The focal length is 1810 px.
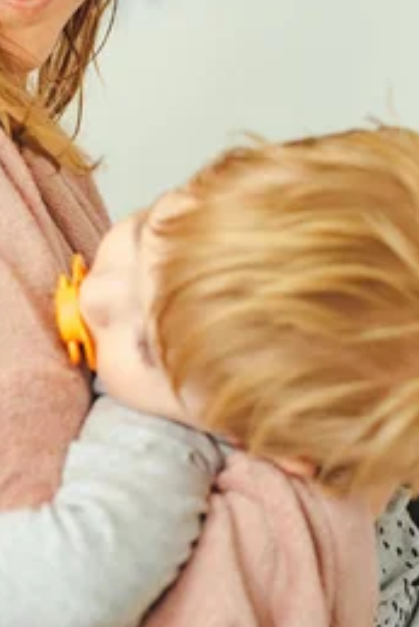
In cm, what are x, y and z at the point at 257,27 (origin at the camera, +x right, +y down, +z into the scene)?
(6, -34, 212)

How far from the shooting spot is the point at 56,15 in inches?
48.8

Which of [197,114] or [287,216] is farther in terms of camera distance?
[197,114]

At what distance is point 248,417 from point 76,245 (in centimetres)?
22

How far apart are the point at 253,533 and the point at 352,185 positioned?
202 millimetres

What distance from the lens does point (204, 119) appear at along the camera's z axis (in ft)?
7.10

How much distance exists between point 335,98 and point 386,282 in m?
1.13

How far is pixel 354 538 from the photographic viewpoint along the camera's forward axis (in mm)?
1049

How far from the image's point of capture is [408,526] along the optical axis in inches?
47.8

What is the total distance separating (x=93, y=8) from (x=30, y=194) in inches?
17.0

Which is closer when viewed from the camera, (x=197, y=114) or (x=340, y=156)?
(x=340, y=156)

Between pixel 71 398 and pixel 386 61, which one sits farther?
pixel 386 61

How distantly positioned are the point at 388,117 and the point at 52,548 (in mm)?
1132

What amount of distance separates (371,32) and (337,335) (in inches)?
44.9

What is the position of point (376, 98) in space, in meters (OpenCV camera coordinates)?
(0.19, -0.24, 2.05)

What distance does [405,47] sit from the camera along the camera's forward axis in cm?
203

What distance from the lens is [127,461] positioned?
3.29 ft

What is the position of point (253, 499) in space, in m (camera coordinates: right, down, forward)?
(0.02, 0.10, 1.03)

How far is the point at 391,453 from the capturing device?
1.00 meters

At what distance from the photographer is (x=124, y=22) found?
7.27ft

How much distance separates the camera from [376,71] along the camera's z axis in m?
2.05
